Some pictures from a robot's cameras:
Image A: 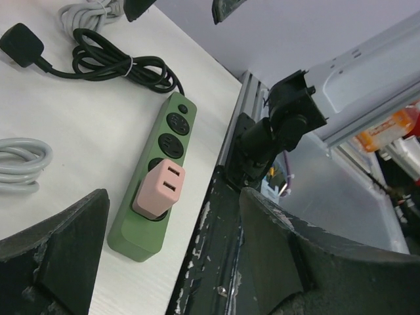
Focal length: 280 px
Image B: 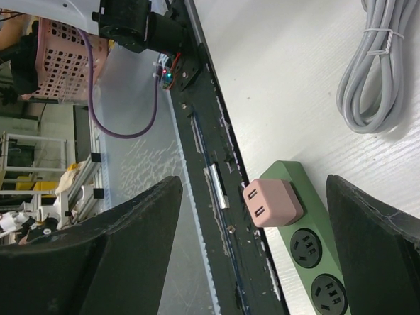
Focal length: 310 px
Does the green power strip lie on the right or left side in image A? Left
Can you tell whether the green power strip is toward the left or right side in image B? Right
